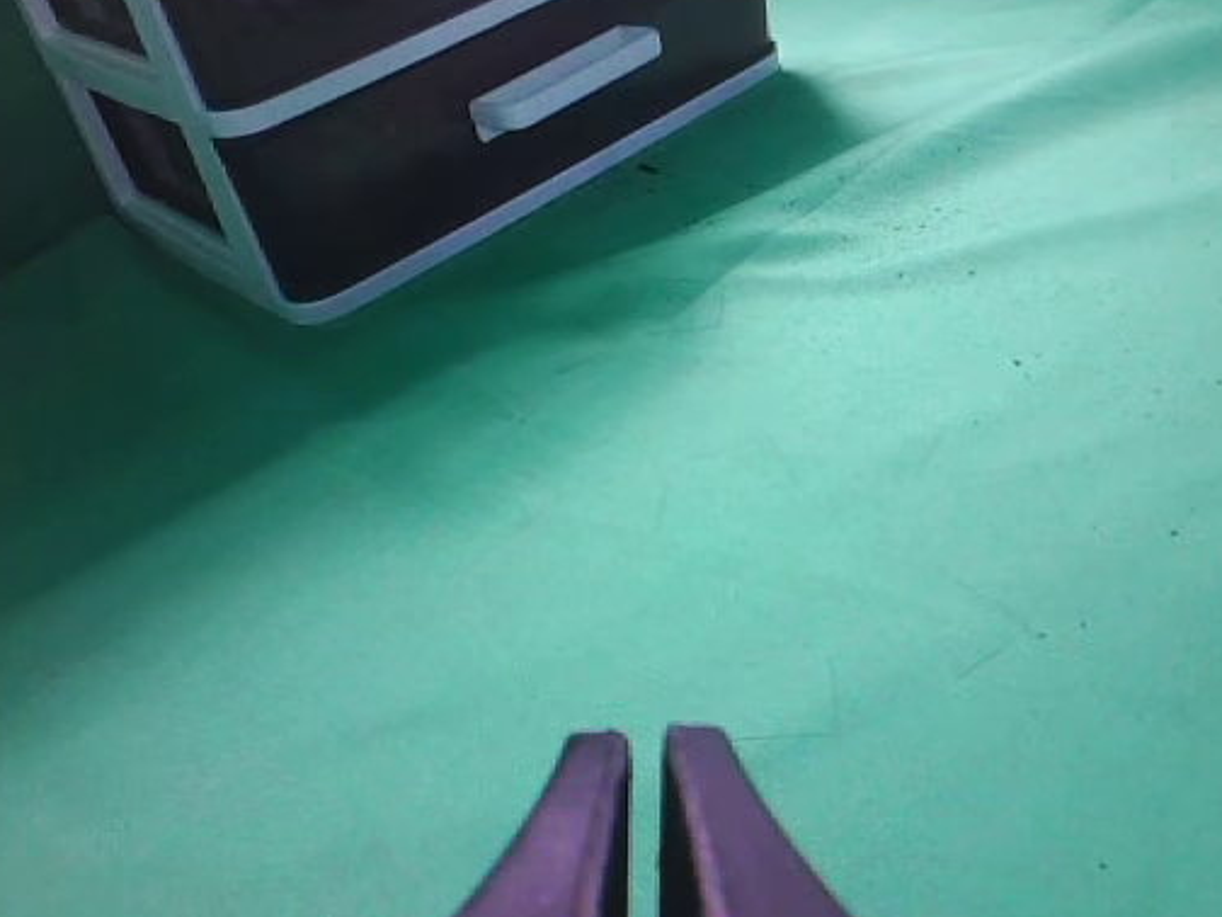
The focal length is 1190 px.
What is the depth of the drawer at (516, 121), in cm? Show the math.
True span ~ 7.6 cm
Endpoints: (480, 37), (542, 180)
Span in pixels = sqrt((542 - 480)**2 + (180 - 37)**2) = 156 px
Depth = focal length * true span / span in pixels = 1190 * 7.6 / 156 = 58.0 cm
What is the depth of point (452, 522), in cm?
42.7
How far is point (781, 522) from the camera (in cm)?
39.6
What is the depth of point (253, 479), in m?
0.471
